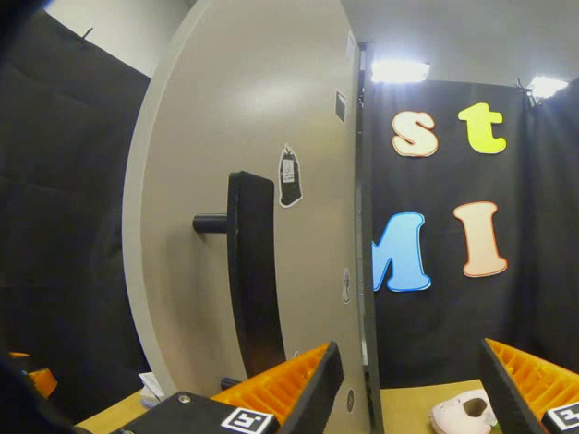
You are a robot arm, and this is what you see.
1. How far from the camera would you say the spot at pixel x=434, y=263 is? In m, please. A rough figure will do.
0.90 meters
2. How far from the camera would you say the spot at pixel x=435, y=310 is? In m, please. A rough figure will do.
0.86 meters
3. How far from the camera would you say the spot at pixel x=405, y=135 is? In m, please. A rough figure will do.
1.07 meters
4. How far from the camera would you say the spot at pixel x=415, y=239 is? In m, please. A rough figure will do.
0.93 meters
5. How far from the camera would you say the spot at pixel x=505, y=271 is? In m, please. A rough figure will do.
0.80 meters
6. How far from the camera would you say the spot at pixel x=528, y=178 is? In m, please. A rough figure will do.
0.85 meters
